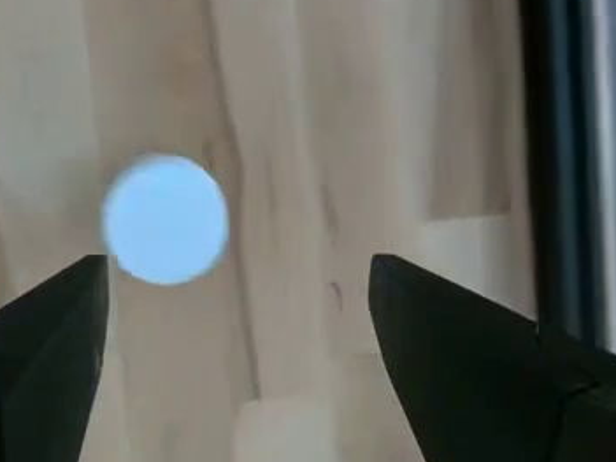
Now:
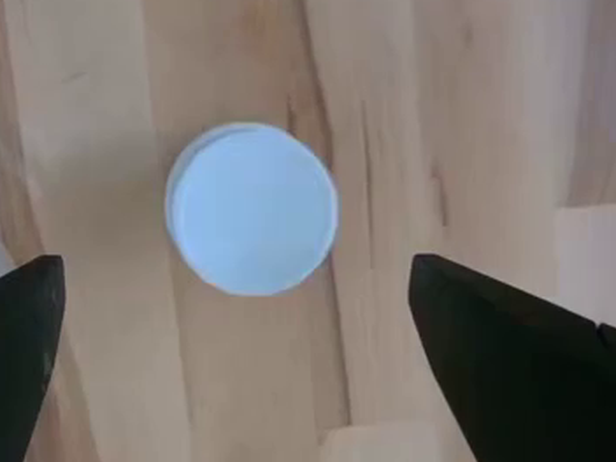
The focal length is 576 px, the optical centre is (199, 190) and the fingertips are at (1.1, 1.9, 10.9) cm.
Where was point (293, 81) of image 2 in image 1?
[210, 119]
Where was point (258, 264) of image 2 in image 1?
[171, 260]
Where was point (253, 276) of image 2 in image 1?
[169, 269]
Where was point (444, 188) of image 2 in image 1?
[333, 208]
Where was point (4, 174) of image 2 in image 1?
out of view
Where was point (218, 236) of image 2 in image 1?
[143, 240]
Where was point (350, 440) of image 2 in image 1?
[259, 412]
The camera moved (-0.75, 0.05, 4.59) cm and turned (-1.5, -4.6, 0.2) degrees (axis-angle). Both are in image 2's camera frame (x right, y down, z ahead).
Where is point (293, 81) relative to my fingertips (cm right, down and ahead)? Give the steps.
In image 1: (210, 119)
Lens distortion: small
Without the rotation = (210, 119) rotated by (1.5, 4.6, -0.2) degrees = (256, 103)
Parallax in x = 256 − 293 = -37 px
Pixels from centre = 256 − 199 = 57 px
Depth = (focal length × move right − pixels from centre × move ahead) / parallax = (576 × (-0.75) − 57 × 4.59) / (-37) = (-432 − 261.63) / (-37) = -693.63 / (-37) = 18.7 cm
Right of the camera = (x − centre x) × depth / focal length = (293 − 199) × 18.7 / 576 = 3.1 cm
Down from the camera = (y − centre y) × depth / focal length = (81 − 190) × 18.7 / 576 = -3.5 cm
Offset = (right, down, depth) − fingertips = (3.1, -3.5, 18.7) − (1.1, 1.9, 10.9) = (2.0, -5.4, 7.8) cm
If I closed now, would that point be between the fingertips? no
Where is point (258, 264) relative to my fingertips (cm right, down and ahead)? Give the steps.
In image 1: (171, 260)
Lens distortion: small
Without the rotation = (171, 260) rotated by (1.5, 4.6, -0.2) degrees = (218, 245)
Parallax in x = 218 − 258 = -40 px
Pixels from centre = 218 − 199 = 19 px
Depth = (focal length × move right − pixels from centre × move ahead) / parallax = (576 × (-0.75) − 19 × 4.59) / (-40) = (-432 − 87.21) / (-40) = -519.21 / (-40) = 13.0 cm
Right of the camera = (x − centre x) × depth / focal length = (258 − 199) × 13.0 / 576 = 1.3 cm
Down from the camera = (y − centre y) × depth / focal length = (264 − 190) × 13.0 / 576 = 1.7 cm
Offset = (right, down, depth) − fingertips = (1.3, 1.7, 13.0) − (1.1, 1.9, 10.9) = (0.2, -0.2, 2.1) cm
If I closed now, would that point be between the fingertips? no
